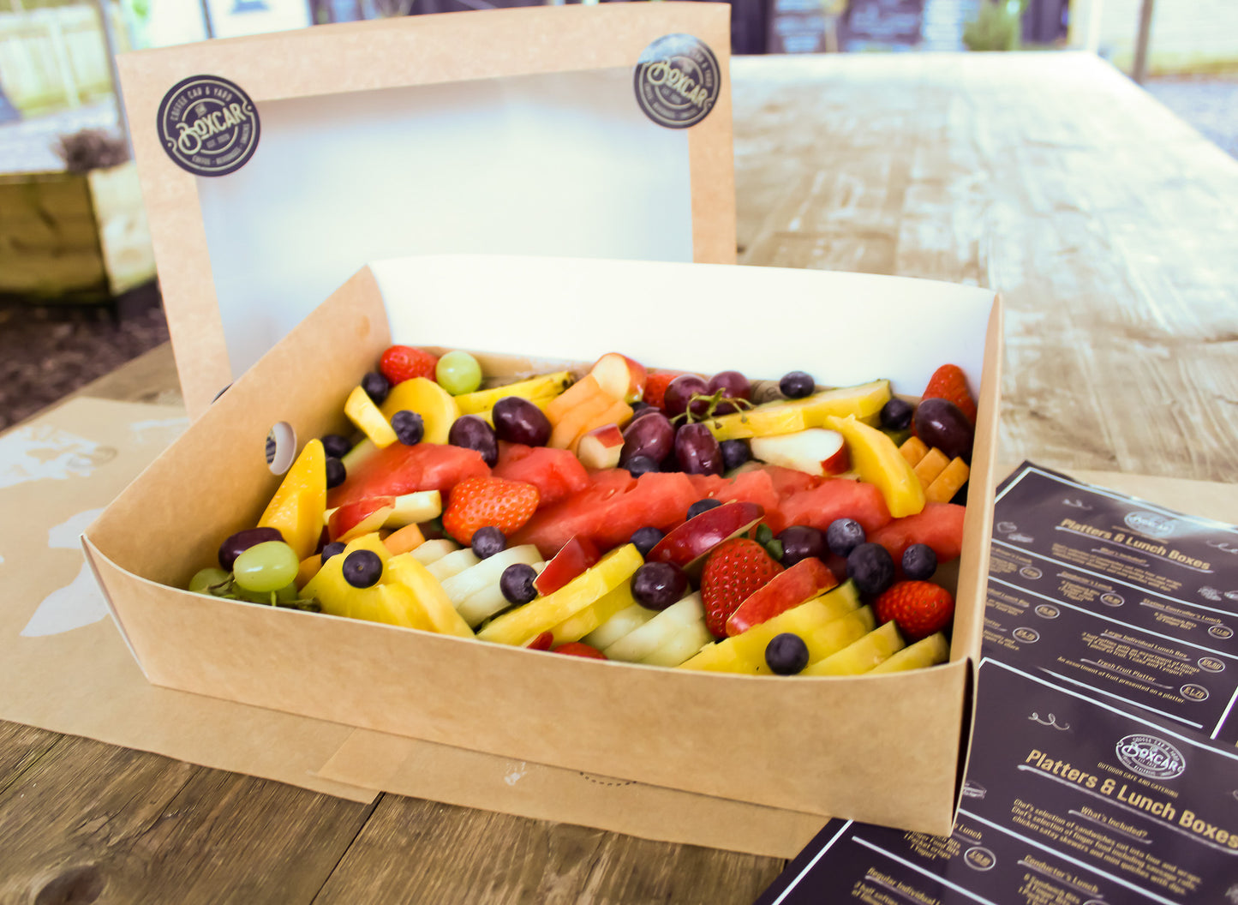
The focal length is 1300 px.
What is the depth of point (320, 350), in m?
0.703
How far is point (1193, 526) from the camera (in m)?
0.612
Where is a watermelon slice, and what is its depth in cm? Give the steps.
Pixel: (409, 472)
Edges: (328, 493), (481, 457)
Size in pixels = √((481 - 328)² + (493 - 457)²) = 157 px
True size ≈ 7.9 cm
Distance = focal length · true size / size in pixels = 1300 · 7.9 / 157 = 65.4 cm
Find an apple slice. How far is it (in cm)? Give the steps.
Pixel: (781, 595)
Edges: (726, 626), (828, 567)
Size in pixels = √((828 - 726)² + (626 - 567)²) = 118 px
True size ≈ 4.7 cm
Distance = focal length · true size / size in pixels = 1300 · 4.7 / 118 = 51.8 cm
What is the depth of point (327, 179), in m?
0.772
